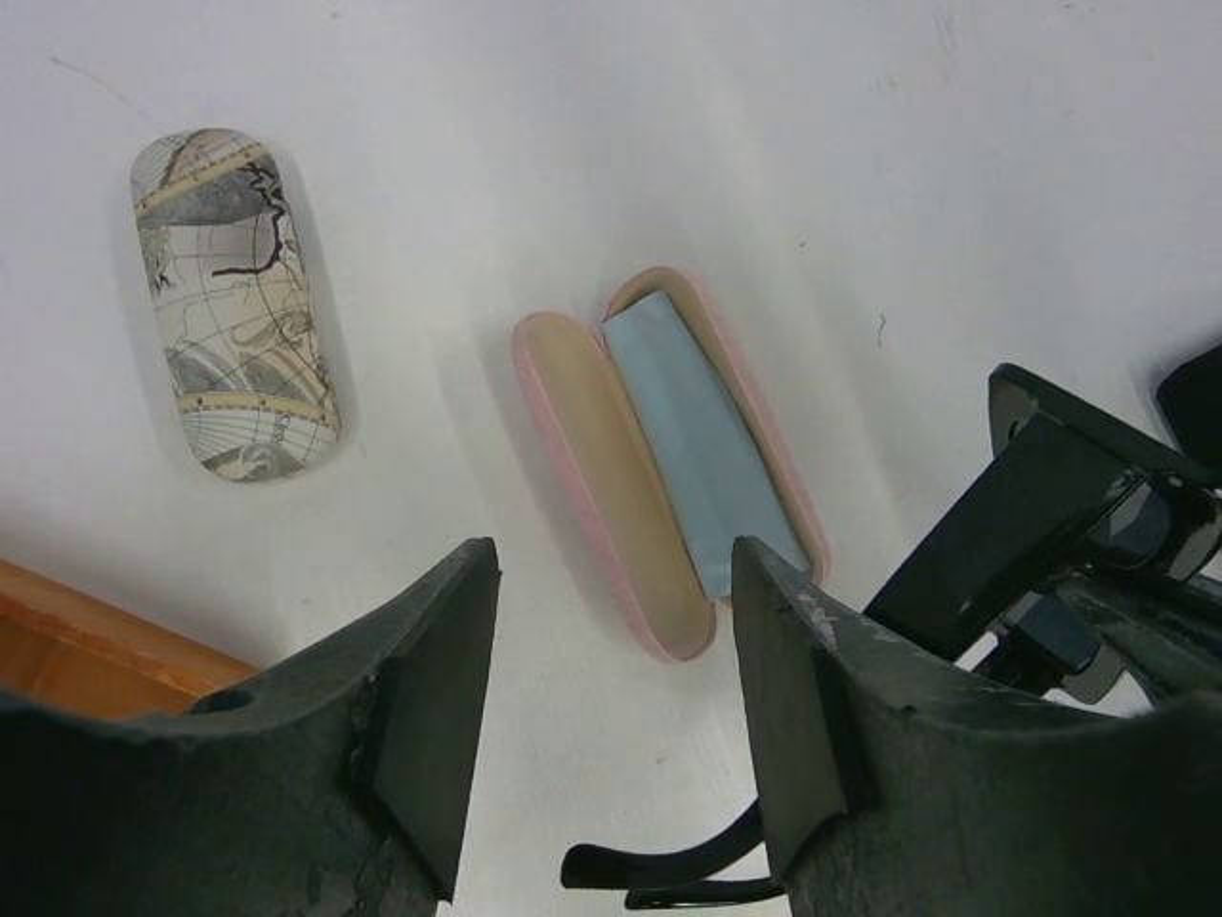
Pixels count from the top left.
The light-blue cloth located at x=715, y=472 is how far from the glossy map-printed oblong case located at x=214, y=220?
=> around 9.3in
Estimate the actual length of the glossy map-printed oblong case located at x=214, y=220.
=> around 6.1in
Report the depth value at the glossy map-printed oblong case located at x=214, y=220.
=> around 12.2in
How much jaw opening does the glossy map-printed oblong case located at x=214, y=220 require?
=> around 2.3in
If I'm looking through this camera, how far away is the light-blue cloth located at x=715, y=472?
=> around 12.9in
